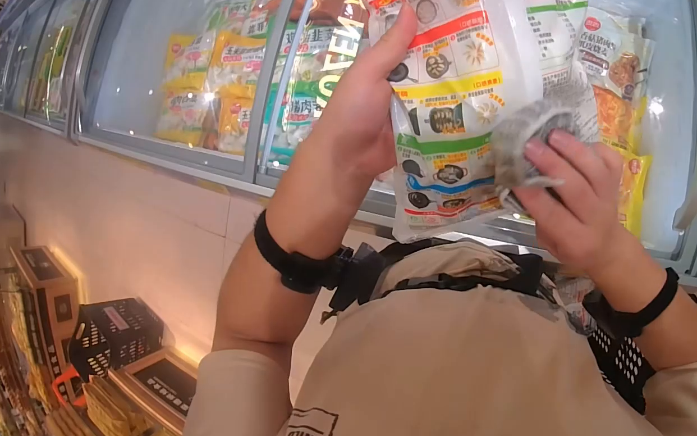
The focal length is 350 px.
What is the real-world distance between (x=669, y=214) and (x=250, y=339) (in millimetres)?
703

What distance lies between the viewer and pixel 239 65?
877 millimetres

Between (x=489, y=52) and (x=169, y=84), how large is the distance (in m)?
1.005

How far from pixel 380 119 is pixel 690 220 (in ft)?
1.808

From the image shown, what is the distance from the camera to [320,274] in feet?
0.986

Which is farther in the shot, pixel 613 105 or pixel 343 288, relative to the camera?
pixel 613 105

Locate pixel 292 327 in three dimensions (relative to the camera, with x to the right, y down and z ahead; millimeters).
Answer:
(-59, 107, 328)

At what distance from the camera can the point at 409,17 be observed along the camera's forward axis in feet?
0.673

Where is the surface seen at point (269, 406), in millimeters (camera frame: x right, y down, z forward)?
(-69, 146, 239)

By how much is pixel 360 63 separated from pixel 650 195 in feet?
2.294

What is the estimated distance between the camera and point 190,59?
2.877 ft

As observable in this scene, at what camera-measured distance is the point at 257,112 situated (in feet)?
1.881

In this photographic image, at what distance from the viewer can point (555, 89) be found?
191 millimetres

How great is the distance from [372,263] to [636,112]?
79.0cm

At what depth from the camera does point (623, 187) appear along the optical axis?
58.6 cm

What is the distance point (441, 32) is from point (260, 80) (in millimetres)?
435

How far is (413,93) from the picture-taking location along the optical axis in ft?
0.719

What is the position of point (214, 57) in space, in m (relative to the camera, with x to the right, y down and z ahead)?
(-0.412, -0.443, 0.876)

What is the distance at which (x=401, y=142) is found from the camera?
0.246m
